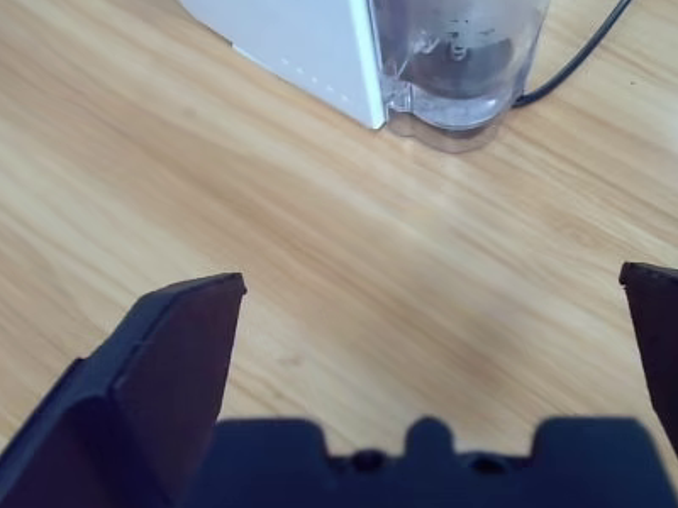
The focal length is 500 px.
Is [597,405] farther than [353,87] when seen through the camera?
No

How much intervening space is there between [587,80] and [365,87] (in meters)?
0.16

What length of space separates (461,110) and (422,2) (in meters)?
0.08

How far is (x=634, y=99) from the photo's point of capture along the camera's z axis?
32.1 cm

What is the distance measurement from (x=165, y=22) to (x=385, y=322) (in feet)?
0.91

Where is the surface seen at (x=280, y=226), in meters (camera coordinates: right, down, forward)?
(-0.036, -0.017, 0.329)

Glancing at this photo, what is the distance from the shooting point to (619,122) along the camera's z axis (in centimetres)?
31.6

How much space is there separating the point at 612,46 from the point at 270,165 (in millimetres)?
249

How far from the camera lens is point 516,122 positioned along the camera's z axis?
32.9cm

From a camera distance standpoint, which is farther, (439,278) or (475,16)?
(439,278)

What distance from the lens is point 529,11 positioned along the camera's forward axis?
0.789 ft

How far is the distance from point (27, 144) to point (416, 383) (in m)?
0.30

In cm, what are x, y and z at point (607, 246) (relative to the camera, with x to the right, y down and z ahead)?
(16.4, -0.6, 28.8)

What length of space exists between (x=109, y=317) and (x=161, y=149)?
0.12 meters

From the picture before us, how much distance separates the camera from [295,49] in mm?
326

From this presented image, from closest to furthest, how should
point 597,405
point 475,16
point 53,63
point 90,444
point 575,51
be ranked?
point 90,444
point 475,16
point 597,405
point 575,51
point 53,63

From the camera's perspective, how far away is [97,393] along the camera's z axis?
0.08 metres

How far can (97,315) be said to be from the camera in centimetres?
32.6

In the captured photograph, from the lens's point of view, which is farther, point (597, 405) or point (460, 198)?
point (460, 198)

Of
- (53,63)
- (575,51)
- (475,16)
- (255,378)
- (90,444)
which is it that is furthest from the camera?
(53,63)

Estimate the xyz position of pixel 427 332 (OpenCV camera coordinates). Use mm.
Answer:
(51, 46, 288)

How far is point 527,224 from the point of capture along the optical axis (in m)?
0.30

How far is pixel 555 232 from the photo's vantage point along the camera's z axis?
0.974ft
